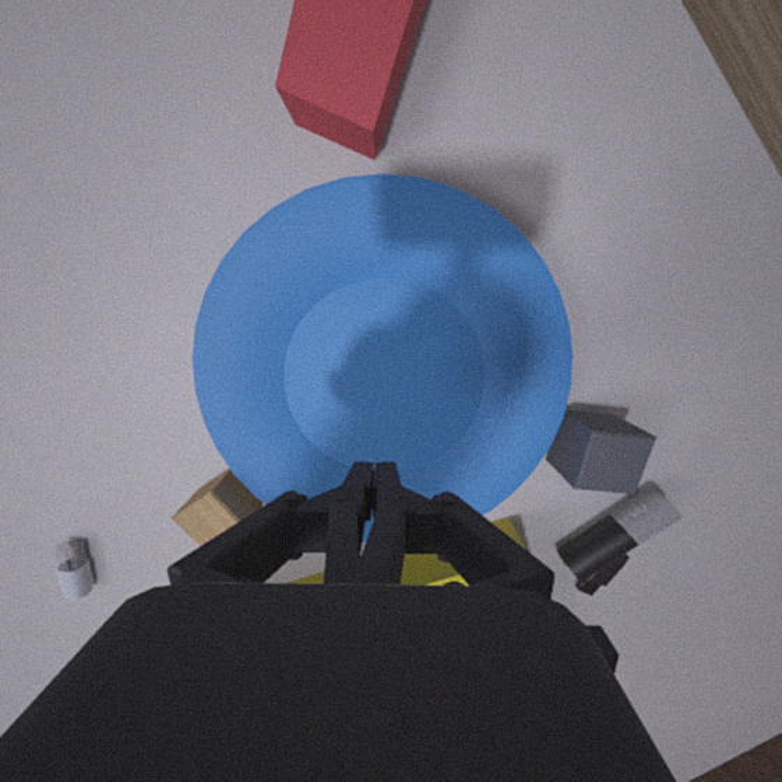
Question: What is the lateral distance, with direction, from the gripper tips to the block seen at (215,507) in millimetres?
Answer: left: 86

Question: Is the plug seen at (73,570) leftwards compared to the claw?
Answer: yep

Question: Robot, how far are your fingertips from the spot at (50,384) in millimetres?
Answer: 192

